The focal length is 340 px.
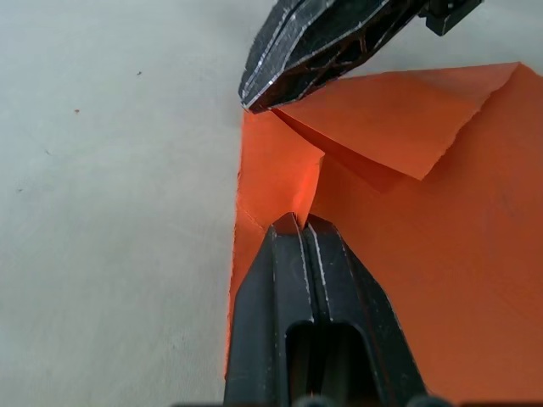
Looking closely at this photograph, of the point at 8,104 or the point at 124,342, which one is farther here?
the point at 8,104

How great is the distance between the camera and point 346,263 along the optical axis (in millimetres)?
70

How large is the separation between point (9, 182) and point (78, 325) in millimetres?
56

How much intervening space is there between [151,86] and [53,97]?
0.038 meters

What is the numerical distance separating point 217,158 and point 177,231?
1.18 inches

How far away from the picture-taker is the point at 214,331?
91mm

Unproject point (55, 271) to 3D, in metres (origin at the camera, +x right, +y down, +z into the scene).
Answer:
(-0.064, 0.020, 0.097)

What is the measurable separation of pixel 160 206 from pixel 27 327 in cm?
4.8

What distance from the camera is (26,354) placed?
0.280 ft

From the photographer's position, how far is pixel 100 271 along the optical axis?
0.320 feet

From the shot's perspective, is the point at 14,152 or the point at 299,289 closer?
the point at 299,289

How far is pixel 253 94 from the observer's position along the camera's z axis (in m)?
0.102

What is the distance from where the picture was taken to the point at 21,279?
0.312 ft

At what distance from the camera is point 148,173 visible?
0.115 metres

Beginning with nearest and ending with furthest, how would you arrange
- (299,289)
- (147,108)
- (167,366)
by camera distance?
(299,289) → (167,366) → (147,108)

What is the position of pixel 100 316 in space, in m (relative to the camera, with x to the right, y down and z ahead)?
(-0.047, 0.031, 0.091)

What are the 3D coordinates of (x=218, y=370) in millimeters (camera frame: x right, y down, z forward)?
(-14, 44, 86)

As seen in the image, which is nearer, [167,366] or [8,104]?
[167,366]

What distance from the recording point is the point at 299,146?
0.115 metres

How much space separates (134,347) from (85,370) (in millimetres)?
13

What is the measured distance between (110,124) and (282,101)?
0.065 metres

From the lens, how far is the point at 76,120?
123 millimetres

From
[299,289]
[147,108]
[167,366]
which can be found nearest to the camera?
[299,289]
